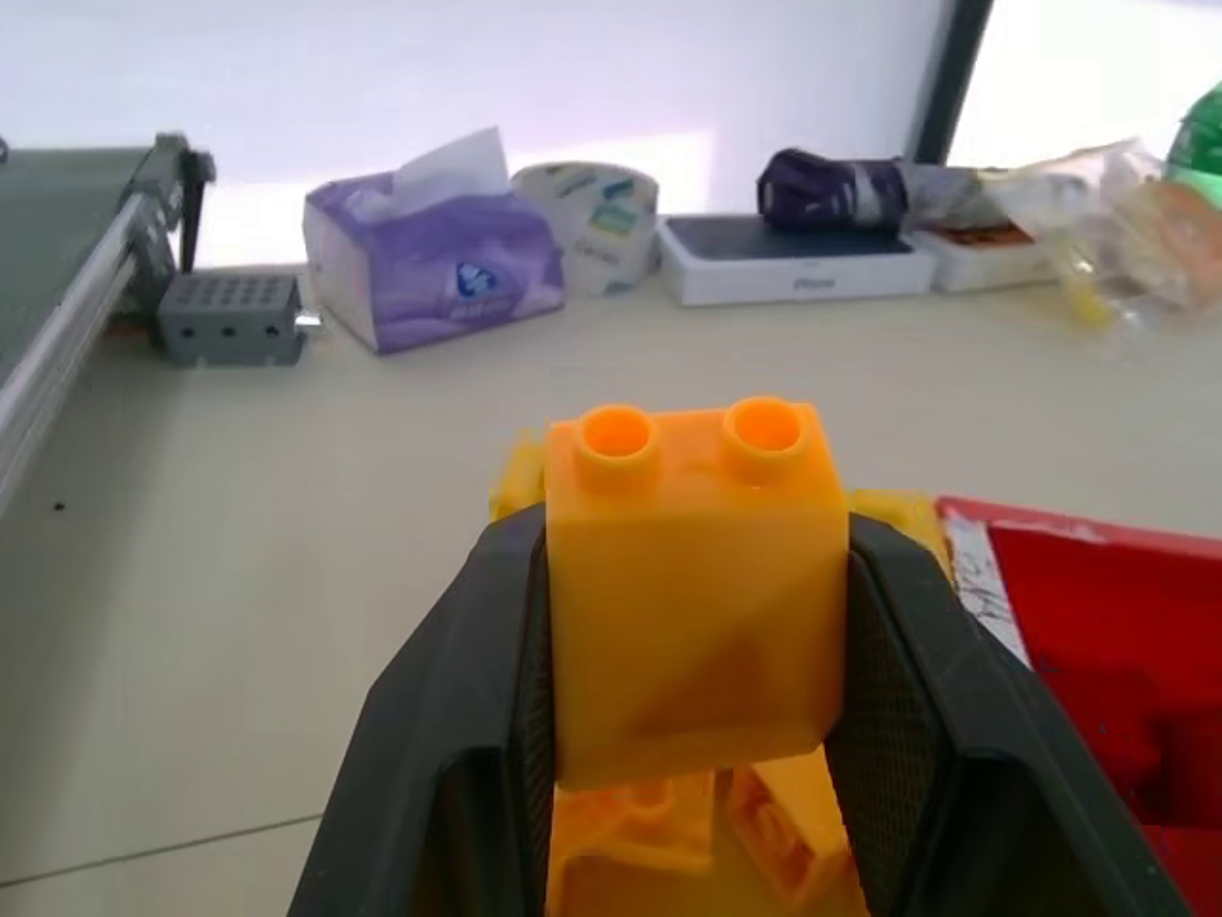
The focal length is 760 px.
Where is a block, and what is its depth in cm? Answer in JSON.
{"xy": [690, 572], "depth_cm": 7.8}
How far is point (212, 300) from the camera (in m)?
0.362
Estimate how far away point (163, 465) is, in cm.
30.9
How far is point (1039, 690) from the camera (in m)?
0.064
